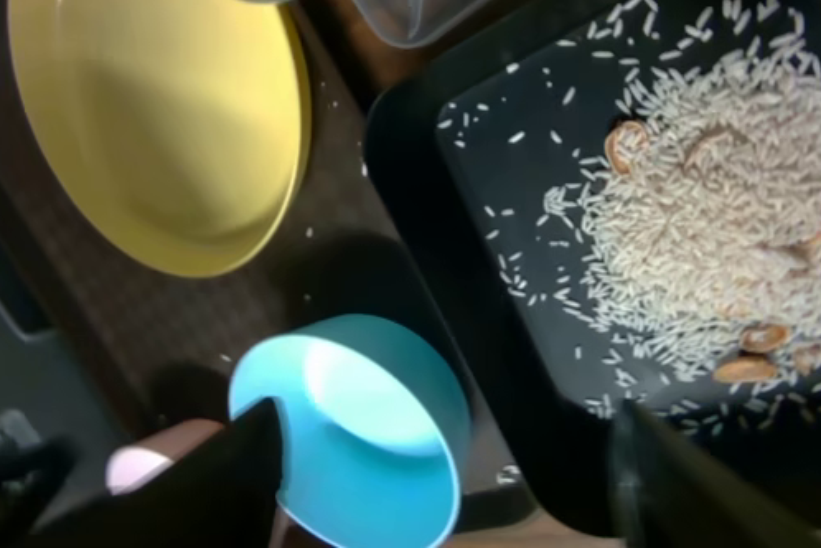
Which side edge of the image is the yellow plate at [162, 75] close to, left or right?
Left
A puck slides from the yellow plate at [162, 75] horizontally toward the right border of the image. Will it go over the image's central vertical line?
Yes
